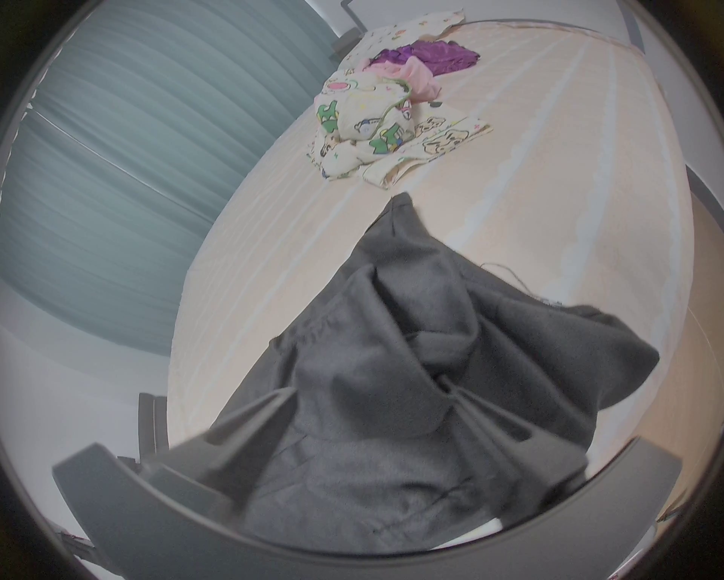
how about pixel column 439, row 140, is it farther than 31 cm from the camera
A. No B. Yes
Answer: A. No
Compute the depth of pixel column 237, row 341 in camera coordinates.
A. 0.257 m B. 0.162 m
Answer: A. 0.257 m
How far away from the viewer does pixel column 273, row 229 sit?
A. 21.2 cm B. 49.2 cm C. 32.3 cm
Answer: C. 32.3 cm
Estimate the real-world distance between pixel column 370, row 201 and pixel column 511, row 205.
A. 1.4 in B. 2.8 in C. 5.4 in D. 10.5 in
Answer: C. 5.4 in
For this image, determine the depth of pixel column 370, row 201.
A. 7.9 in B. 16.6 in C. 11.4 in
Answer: A. 7.9 in
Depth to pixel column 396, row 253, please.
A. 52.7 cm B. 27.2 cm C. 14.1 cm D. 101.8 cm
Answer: C. 14.1 cm
